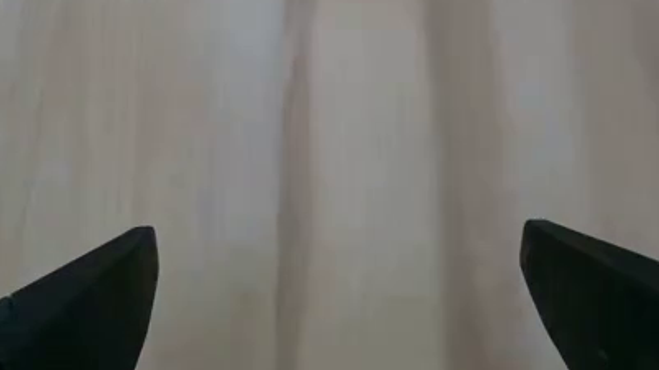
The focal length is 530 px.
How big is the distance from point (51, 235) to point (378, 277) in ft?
0.339

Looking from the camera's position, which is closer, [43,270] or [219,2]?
[43,270]

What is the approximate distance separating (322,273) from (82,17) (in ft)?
0.410

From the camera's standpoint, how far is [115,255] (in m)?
0.088

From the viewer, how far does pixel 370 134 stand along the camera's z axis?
17.2cm

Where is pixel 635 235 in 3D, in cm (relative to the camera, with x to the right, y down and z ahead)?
(8.9, 1.5, 16.4)

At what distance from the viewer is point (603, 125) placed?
17.2 centimetres

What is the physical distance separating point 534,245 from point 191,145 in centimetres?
10.9

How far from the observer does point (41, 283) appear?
0.253ft

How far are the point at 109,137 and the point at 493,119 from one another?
0.125 meters

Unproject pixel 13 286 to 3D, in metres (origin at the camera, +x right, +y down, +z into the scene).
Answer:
(-0.099, 0.032, 0.160)

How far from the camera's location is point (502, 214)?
0.165m

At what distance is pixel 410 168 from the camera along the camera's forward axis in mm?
169

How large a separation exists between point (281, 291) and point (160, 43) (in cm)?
9.5

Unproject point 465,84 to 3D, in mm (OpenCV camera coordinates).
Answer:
(44, -33, 175)

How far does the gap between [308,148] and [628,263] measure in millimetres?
102

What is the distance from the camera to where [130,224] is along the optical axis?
165mm

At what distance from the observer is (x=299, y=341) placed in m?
0.157

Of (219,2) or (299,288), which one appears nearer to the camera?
(299,288)

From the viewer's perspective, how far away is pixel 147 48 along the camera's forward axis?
0.588ft
